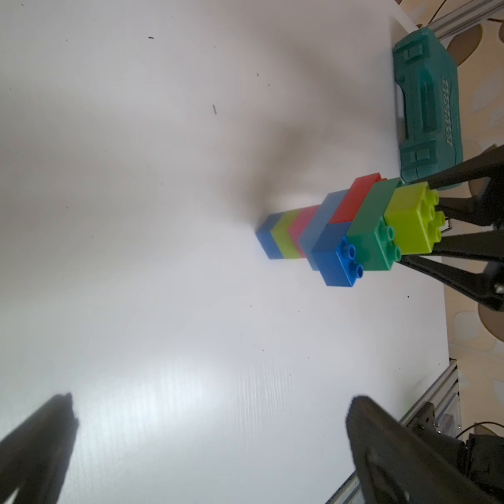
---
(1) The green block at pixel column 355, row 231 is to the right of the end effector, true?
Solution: Yep
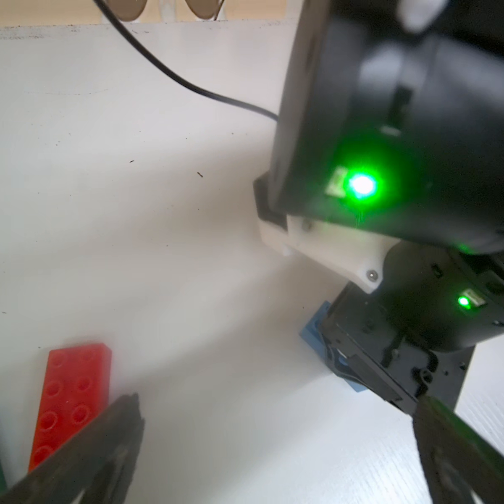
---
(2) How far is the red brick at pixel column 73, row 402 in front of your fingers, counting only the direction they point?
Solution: About 5.1 cm, forward only.
